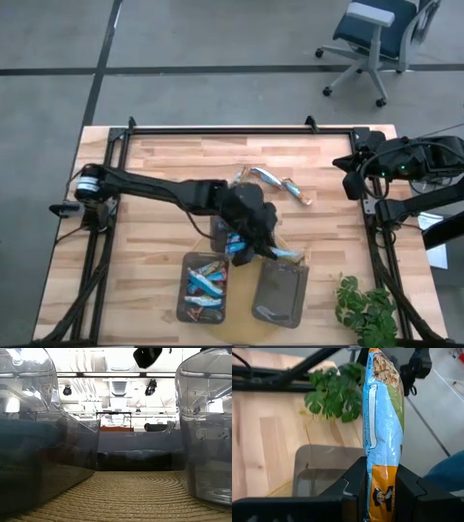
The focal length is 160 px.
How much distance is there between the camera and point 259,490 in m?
0.285

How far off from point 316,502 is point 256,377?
0.466 m

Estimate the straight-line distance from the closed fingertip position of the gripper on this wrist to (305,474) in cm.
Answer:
24.7

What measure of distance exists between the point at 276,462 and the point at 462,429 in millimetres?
2890

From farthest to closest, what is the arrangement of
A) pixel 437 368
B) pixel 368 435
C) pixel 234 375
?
pixel 437 368 > pixel 234 375 > pixel 368 435

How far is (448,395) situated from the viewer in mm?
2984

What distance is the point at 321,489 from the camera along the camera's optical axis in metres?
0.316

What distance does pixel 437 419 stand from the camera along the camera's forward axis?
2.291m

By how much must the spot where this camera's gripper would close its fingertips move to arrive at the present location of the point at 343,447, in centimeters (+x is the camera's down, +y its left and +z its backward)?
(0.3, 2.8, -18.5)

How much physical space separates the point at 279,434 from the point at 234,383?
16.1 centimetres

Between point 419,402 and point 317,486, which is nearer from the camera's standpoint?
point 317,486

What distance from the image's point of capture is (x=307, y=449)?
0.893 feet

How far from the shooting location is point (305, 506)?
0.036m

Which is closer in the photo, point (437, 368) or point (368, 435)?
point (368, 435)

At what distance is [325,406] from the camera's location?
366 millimetres

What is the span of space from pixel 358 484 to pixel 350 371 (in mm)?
370

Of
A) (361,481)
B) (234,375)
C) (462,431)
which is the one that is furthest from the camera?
(462,431)

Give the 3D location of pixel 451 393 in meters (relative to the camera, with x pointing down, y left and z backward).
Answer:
(-0.859, -2.137, -3.057)

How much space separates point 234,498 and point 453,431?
267.5 cm

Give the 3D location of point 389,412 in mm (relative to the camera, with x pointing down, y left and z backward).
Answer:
(-13, -24, -89)

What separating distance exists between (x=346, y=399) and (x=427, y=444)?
178.8 cm

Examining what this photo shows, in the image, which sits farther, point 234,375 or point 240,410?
point 234,375

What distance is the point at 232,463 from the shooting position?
0.977 ft

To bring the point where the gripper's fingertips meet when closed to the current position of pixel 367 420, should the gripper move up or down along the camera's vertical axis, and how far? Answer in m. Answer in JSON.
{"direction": "up", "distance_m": 0.029}

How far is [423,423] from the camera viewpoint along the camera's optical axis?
6.877 ft

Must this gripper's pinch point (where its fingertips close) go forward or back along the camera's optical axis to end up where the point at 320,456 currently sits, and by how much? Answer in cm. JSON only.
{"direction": "forward", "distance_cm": 19.6}

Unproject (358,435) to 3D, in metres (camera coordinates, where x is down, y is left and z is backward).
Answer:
(0.001, -0.030, -0.440)
